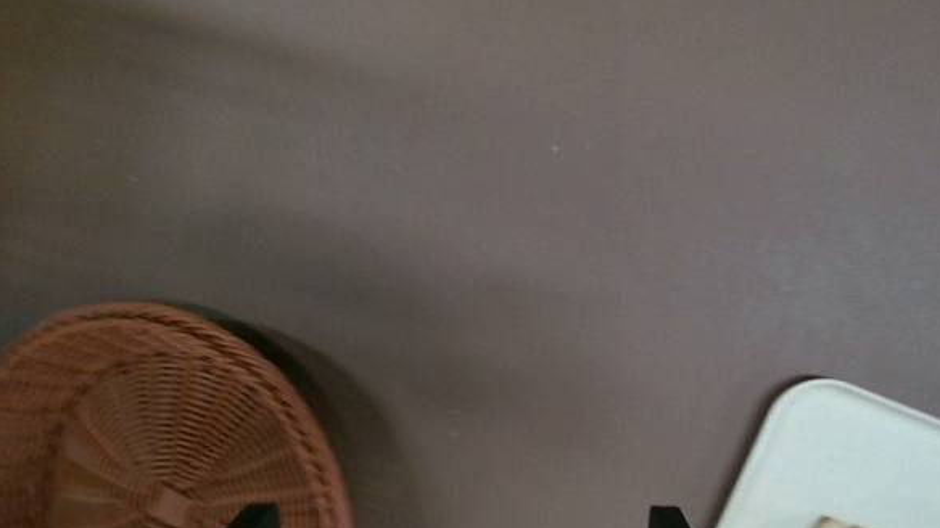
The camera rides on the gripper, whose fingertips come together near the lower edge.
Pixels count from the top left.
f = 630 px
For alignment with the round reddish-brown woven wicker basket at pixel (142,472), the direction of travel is left.
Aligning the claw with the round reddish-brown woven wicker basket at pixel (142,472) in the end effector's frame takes 25.0 cm to the left and 10.5 cm down.
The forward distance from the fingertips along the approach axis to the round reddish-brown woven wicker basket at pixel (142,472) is 26.2 cm.
